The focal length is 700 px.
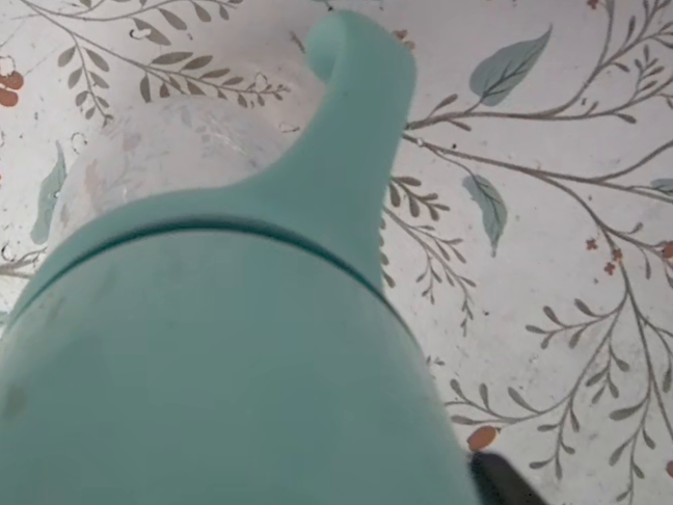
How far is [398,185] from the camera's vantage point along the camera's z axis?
0.25 m

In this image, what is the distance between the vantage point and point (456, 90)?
242 mm

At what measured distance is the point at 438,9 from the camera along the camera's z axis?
23.2cm

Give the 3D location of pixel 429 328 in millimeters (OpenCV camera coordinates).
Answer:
(30, 22, 264)

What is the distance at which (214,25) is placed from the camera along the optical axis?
21.6cm

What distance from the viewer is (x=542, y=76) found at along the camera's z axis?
24.7cm

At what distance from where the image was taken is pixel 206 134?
0.740ft

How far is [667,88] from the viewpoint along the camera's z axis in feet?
0.85

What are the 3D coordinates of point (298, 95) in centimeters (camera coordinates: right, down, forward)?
(-1.3, -4.9, 22.9)

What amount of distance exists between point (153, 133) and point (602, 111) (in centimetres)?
15.4

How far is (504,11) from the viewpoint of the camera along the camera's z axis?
0.24 m

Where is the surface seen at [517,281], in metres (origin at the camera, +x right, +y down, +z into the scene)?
(0.060, 0.007, 0.266)

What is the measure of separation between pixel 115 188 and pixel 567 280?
0.16 metres

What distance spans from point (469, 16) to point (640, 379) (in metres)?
0.14

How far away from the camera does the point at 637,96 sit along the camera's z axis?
0.844 feet
